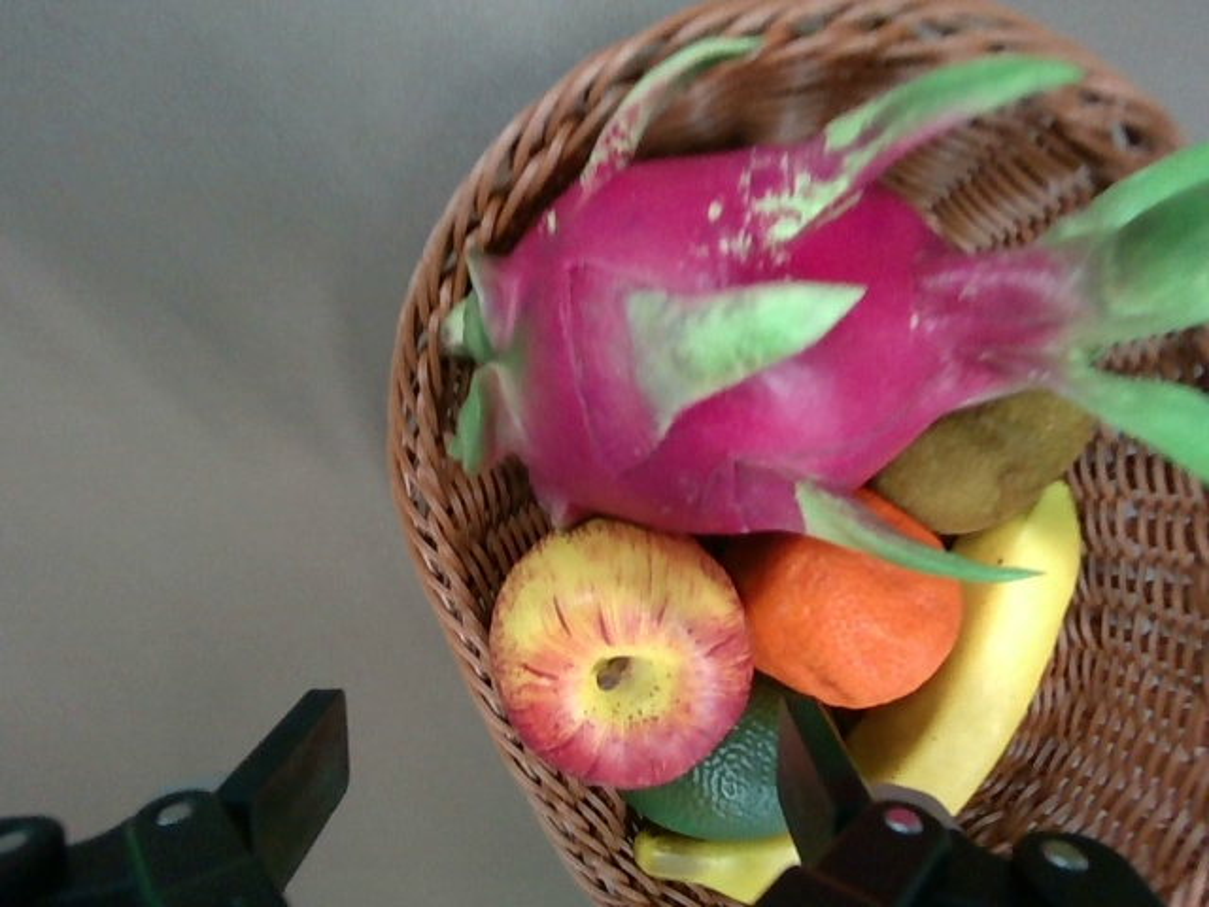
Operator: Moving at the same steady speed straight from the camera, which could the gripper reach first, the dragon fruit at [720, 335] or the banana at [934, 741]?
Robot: the dragon fruit
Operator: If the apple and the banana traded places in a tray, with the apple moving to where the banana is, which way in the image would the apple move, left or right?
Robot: right
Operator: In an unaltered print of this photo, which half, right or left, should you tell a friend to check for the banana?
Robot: right
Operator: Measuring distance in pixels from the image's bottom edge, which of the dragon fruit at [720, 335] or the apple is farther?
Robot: the dragon fruit
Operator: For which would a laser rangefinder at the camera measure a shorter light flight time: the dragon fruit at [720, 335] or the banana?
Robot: the dragon fruit
